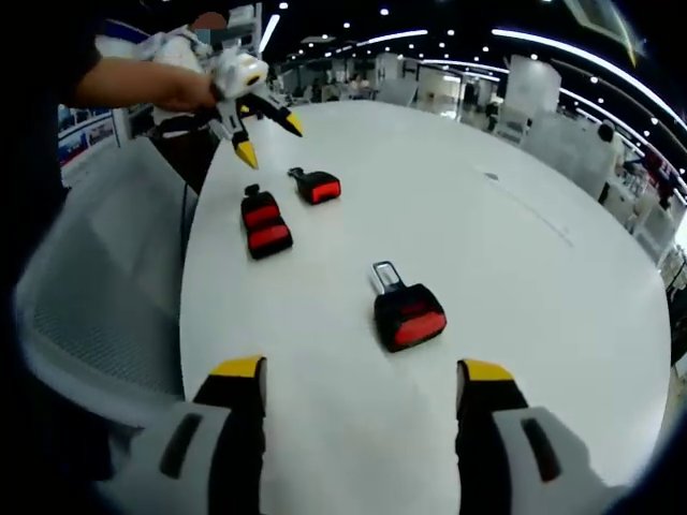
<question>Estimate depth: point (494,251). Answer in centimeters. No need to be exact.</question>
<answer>26 cm</answer>
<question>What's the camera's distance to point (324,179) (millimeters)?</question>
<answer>320 mm</answer>
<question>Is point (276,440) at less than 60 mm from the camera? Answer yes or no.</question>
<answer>No</answer>
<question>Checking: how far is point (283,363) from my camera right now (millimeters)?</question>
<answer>167 mm</answer>
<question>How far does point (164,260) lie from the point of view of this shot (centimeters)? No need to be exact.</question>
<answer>24 cm</answer>
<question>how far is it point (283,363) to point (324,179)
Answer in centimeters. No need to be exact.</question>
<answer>26 cm</answer>
